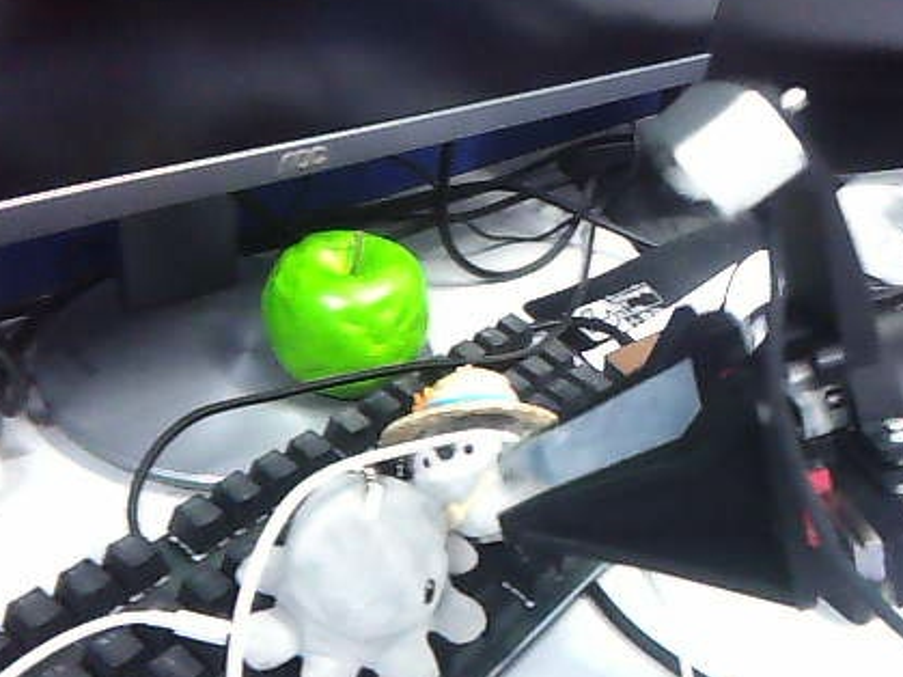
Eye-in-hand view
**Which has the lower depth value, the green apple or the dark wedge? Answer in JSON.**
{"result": "dark wedge"}

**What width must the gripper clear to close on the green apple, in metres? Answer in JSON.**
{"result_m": 0.079}

